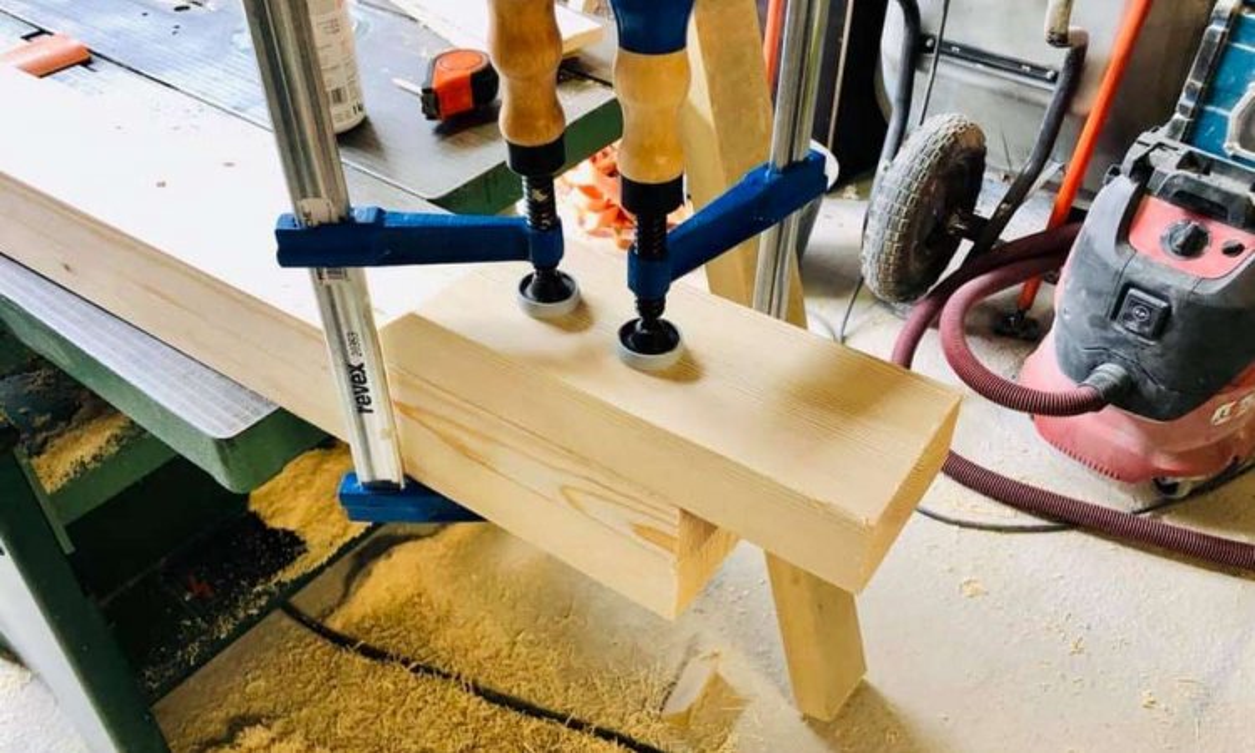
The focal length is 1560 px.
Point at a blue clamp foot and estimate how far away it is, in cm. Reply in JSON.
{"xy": [400, 504], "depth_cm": 108.9}
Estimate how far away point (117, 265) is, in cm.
114.4
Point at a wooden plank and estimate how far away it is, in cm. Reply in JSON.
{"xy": [700, 414], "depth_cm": 95.6}
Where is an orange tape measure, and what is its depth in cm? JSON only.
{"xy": [457, 84], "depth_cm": 127.7}
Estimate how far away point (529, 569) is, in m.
1.783
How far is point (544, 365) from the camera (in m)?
0.980
